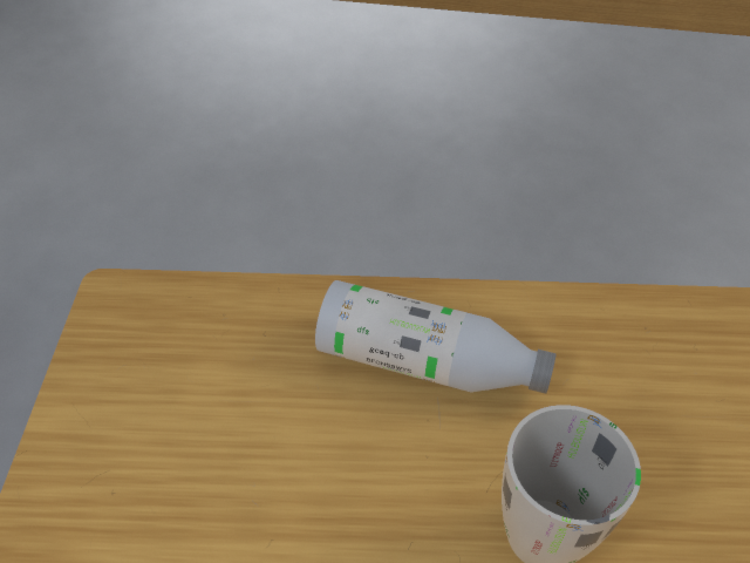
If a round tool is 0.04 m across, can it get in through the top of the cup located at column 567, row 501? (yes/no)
Yes
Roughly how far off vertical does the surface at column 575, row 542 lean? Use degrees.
4
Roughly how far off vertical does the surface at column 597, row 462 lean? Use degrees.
5
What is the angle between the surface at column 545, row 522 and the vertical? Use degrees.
1
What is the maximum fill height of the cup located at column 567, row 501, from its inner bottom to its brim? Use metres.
0.10
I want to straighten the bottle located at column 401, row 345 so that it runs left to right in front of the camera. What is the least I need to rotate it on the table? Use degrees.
18
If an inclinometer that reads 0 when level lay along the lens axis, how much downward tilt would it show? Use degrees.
49
